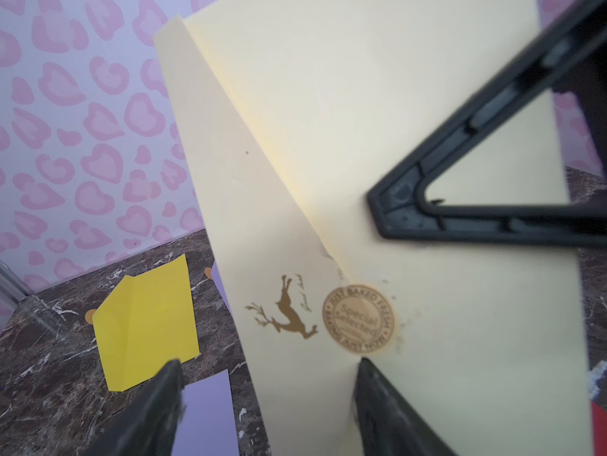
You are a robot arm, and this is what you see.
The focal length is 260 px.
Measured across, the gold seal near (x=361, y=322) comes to 21 mm.
